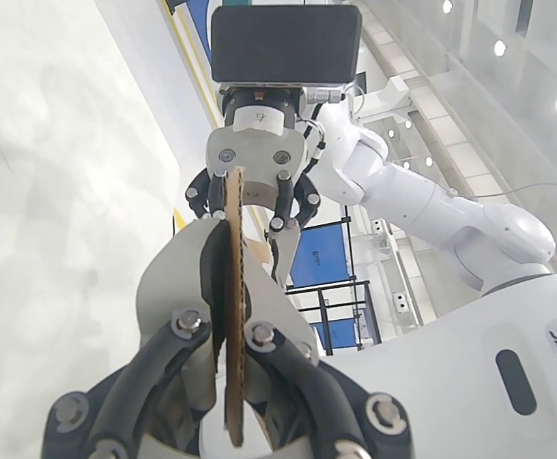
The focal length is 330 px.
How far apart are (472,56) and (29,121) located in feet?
20.28

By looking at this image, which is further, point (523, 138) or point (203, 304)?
point (523, 138)

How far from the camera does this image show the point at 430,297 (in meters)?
5.14

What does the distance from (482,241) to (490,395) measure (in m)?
0.26

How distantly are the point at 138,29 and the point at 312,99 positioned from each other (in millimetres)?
2287

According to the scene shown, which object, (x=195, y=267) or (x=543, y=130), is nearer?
(x=195, y=267)

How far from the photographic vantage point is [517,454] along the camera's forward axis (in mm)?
336

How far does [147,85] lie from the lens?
6.495ft

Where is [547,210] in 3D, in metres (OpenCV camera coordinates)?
(3.463, -0.244, 4.580)

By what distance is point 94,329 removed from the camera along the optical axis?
34.0cm

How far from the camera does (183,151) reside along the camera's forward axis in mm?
2357

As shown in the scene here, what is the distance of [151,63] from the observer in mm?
2090

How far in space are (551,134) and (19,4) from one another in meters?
5.43

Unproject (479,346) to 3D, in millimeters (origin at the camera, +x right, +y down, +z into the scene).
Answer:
(239, 140, 410)

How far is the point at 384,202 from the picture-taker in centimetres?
54.5

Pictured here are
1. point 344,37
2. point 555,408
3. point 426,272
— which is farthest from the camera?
point 426,272

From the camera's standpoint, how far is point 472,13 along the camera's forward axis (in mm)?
4867

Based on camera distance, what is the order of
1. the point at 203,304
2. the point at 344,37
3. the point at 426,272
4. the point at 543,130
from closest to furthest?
the point at 203,304 → the point at 344,37 → the point at 543,130 → the point at 426,272

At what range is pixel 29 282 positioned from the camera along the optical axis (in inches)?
10.43

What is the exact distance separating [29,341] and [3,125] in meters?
0.20

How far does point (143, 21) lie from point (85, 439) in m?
2.63

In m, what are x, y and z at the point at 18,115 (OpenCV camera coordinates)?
(-0.255, -0.115, 0.289)

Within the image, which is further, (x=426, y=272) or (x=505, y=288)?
(x=426, y=272)
